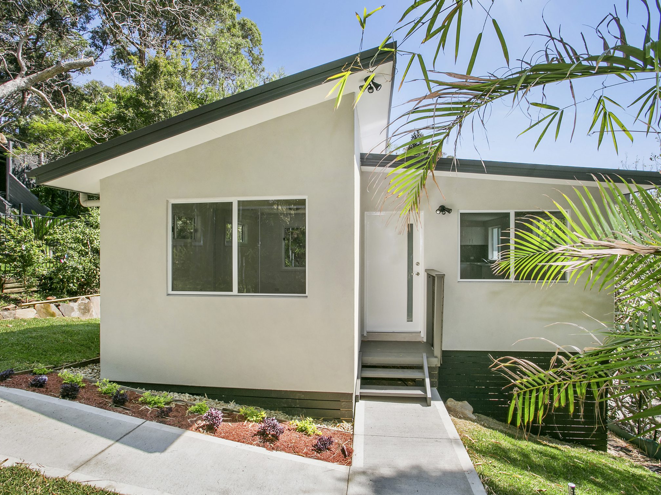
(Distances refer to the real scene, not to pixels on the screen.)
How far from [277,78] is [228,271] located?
18654 millimetres

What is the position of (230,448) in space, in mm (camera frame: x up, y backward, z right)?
(-1914, -3496, -951)

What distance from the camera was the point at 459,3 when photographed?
4.72 ft

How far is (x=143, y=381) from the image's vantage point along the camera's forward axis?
16.4 feet

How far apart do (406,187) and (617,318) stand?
6.25m

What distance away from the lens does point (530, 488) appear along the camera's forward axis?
10.4 ft

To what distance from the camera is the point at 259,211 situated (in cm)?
482

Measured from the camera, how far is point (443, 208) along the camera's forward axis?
19.8ft

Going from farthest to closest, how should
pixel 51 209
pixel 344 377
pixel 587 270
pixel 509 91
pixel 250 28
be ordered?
pixel 250 28, pixel 51 209, pixel 587 270, pixel 344 377, pixel 509 91

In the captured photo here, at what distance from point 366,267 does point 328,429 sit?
3.01m

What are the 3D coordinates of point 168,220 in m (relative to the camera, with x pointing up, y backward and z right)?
(0.37, -5.02, -2.21)

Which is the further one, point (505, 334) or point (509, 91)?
point (505, 334)

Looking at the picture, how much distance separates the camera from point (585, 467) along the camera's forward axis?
4.19 meters

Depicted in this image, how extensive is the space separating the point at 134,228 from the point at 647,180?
23.8ft

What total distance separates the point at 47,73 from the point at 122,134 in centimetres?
496

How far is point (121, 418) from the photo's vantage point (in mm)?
3873

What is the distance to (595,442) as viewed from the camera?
19.7 ft

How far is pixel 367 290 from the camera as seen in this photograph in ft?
21.7

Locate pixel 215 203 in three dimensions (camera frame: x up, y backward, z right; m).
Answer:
(0.60, -4.93, -1.55)

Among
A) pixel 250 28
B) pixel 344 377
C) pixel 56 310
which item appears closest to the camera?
pixel 344 377

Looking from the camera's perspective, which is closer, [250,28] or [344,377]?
[344,377]

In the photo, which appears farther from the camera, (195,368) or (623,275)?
(195,368)

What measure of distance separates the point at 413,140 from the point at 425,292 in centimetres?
460
